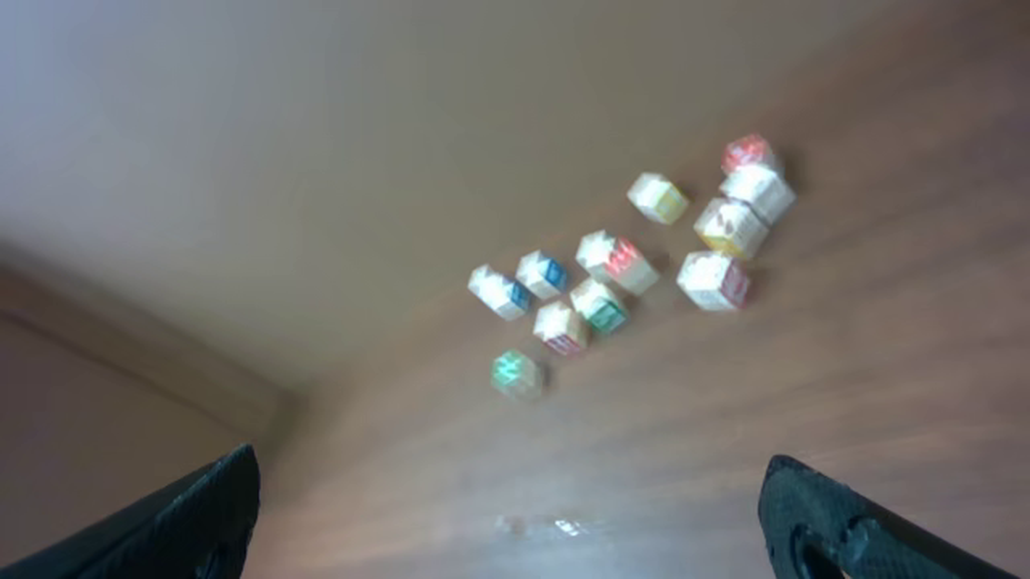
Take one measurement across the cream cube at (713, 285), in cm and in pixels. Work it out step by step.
True span ≈ 4.2 cm
Opposite edges: (713, 253), (713, 309)
Span in the image = 309 - 253 = 56 px
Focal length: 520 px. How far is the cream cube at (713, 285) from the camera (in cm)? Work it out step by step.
Distance = focal length · true span / span in the image = 520 · 4.2 / 56 = 39.0 cm
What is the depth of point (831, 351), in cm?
30.9
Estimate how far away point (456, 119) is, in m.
0.590
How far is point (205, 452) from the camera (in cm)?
95.1
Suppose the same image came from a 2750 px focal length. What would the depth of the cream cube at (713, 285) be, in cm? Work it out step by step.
Distance = focal length · true span / span in the image = 2750 · 4.2 / 56 = 206.2 cm
